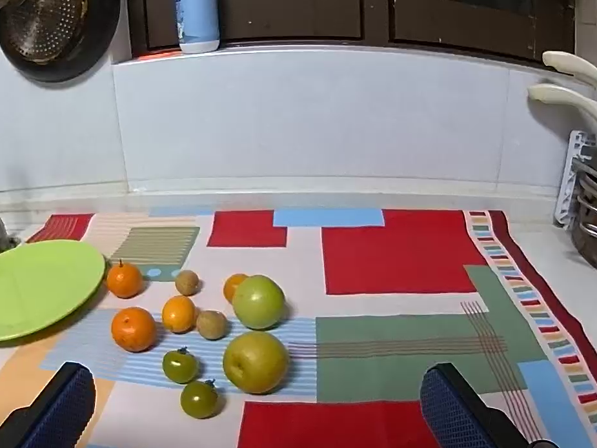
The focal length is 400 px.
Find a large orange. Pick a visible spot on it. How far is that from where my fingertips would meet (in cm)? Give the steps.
Where the fingertips would meet: pixel (260, 355), depth ~ 12.9 cm
Large orange: pixel (131, 325), depth ~ 33.7 cm
Ahead = object depth - fingertip depth = 33.7 - 12.9 = 20.8 cm
Right of the fingertips ~ -11.3 cm
Down from the fingertips ~ 3.4 cm
Straight-line distance = sqrt(ahead**2 + right**2 + down**2) = sqrt(20.8**2 + (-11.3)**2 + 3.4**2) = 23.9 cm
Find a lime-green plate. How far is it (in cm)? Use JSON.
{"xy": [27, 287], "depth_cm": 44.0}
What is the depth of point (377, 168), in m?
0.561
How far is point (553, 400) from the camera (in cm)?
25.0
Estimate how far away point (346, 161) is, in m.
0.562
